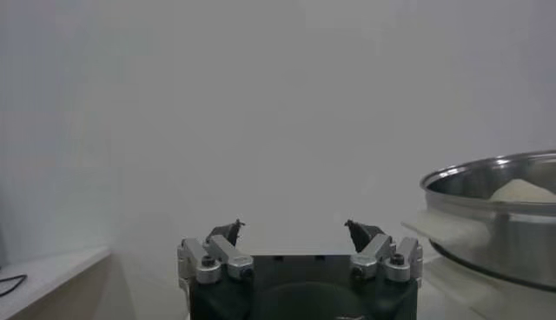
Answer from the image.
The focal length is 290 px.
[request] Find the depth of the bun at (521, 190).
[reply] about 36.8 centimetres
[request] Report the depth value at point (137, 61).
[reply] about 59.1 centimetres
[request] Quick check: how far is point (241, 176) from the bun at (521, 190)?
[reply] about 47.3 centimetres
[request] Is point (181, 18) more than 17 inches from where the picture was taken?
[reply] yes
